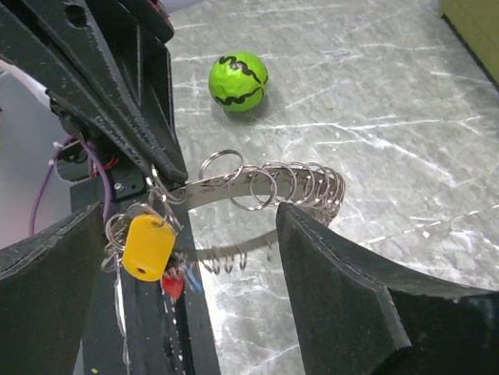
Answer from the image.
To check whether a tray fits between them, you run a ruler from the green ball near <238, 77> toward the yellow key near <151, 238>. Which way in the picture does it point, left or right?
left
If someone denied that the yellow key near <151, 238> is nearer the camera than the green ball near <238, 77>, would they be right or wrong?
wrong
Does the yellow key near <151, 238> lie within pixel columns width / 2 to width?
no
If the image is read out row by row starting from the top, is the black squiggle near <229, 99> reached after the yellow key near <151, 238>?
no
